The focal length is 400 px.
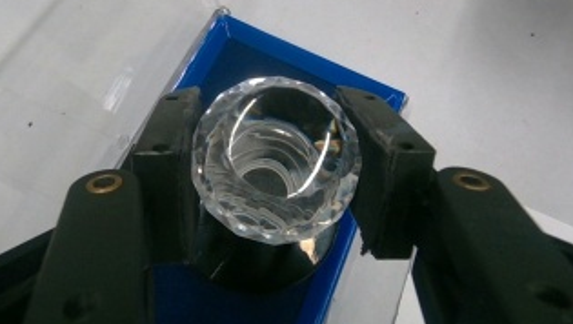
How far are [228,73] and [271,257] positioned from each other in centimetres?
7.6

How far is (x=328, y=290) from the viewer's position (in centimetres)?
13.2

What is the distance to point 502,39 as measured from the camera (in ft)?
0.658

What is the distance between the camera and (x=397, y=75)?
0.601 feet

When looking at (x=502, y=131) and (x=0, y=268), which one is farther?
(x=502, y=131)

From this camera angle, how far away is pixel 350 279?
14.9cm

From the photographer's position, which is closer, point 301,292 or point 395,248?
point 395,248

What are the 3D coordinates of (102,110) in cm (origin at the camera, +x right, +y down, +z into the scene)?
(-7.5, -2.1, 15.3)

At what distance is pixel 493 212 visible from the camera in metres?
0.072

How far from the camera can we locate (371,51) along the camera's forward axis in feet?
0.607

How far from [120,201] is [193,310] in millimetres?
67

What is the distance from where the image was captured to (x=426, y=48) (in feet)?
0.627

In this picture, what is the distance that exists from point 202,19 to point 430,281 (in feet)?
0.480

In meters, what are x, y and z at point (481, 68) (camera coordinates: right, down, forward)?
(0.091, -0.044, 0.193)

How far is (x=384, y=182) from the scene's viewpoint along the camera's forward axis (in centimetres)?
8.2

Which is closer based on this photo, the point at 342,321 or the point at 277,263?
the point at 277,263

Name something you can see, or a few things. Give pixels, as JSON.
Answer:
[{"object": "clear lid", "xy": [35, 57]}, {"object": "faceted crystal handle", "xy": [275, 162]}]
